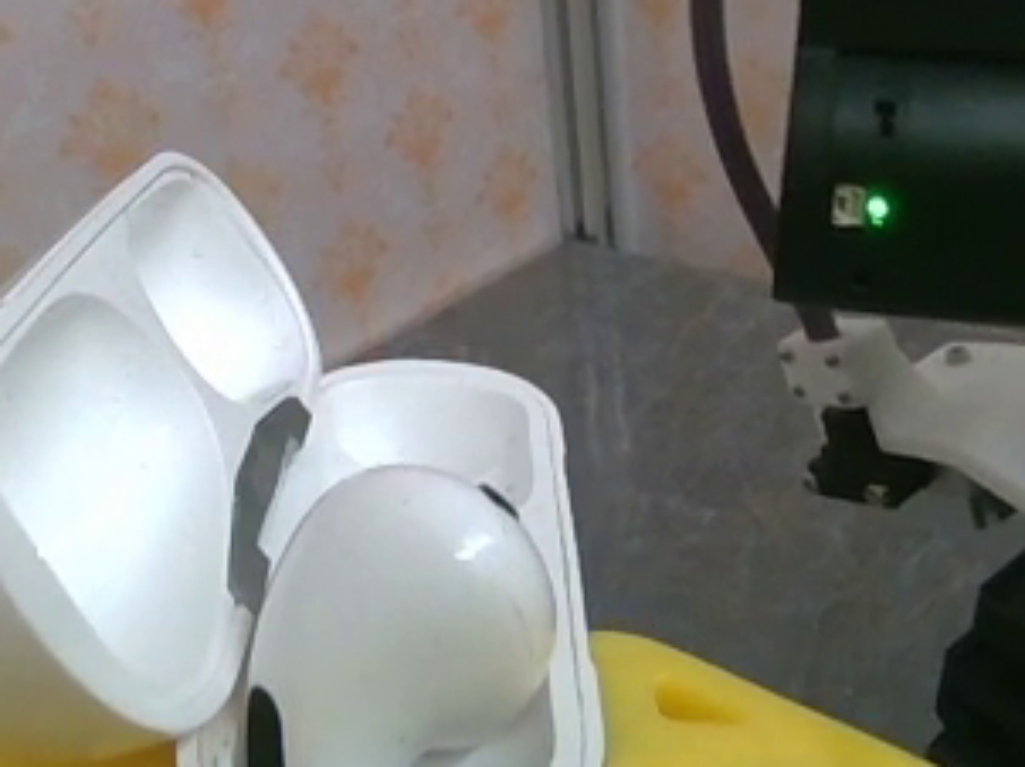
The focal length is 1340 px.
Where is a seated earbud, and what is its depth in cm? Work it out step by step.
Location: (412, 643)
Endpoints: (256, 643), (554, 643)
Size in pixels = 554 − 256 = 298 px
Actual size ≈ 1.5 cm
Depth = focal length × actual size ÷ size in pixels = 1340 × 1.5 ÷ 298 = 6.7 cm
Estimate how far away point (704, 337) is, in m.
0.73
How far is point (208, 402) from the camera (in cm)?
8.4
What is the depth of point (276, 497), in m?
0.08
